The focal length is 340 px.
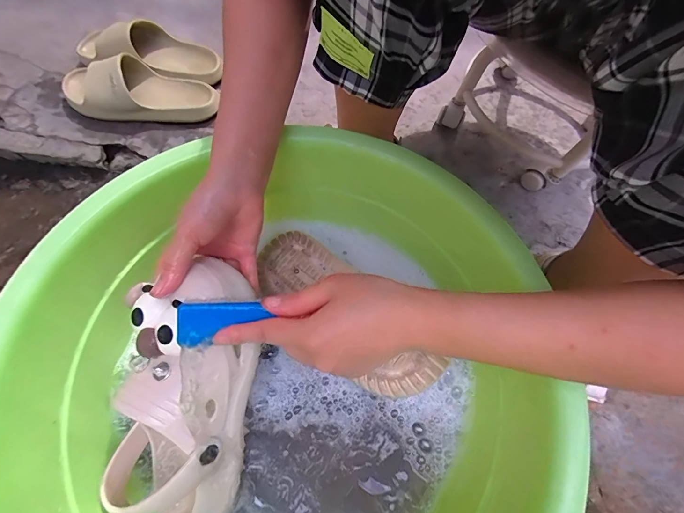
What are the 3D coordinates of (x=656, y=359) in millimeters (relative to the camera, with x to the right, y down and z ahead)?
(166, 54, 176)

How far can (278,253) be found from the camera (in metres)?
0.407

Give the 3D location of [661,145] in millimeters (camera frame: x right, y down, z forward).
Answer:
(171, -59, 176)

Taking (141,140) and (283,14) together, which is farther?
(141,140)

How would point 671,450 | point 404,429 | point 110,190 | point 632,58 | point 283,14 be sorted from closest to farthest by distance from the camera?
1. point 632,58
2. point 283,14
3. point 110,190
4. point 404,429
5. point 671,450

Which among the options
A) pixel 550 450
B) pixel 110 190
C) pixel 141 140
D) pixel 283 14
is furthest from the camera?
pixel 141 140

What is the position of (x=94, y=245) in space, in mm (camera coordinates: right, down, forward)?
(-229, -10, 316)

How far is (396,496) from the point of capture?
0.325 metres

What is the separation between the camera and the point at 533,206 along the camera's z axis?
1.759 ft

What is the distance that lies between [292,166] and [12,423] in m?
0.321

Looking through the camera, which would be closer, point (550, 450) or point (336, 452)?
point (550, 450)

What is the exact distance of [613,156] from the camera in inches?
8.46

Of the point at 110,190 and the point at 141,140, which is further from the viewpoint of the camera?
the point at 141,140

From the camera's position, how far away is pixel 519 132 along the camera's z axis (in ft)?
1.962

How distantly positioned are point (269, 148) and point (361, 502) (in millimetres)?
349

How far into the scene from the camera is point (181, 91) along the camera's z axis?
0.575 meters

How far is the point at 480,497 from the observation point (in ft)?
0.926

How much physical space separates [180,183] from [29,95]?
1.630 ft

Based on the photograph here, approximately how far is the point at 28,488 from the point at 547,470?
1.250 ft

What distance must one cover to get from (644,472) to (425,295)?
0.413m

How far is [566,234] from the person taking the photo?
518 millimetres

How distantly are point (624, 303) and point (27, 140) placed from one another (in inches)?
31.14

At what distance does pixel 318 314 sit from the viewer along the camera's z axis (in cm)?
23.3
